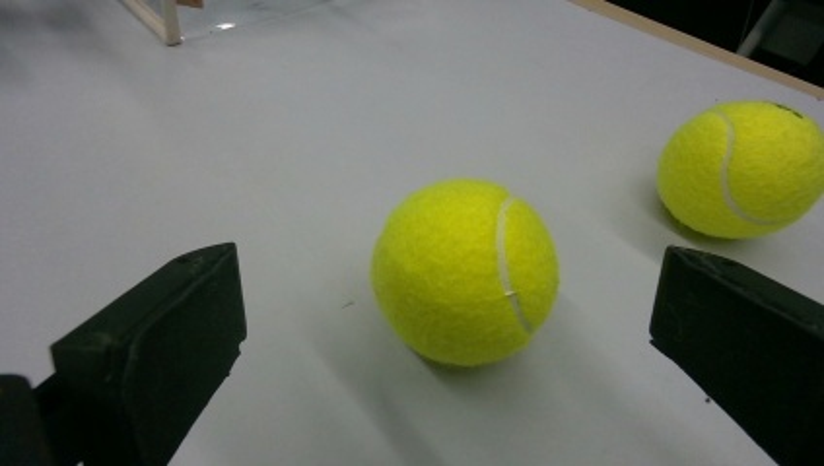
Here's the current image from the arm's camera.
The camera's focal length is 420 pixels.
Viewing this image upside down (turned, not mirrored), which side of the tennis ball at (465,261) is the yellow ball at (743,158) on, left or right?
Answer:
left
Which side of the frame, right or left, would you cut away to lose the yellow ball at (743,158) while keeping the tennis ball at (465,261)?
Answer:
right
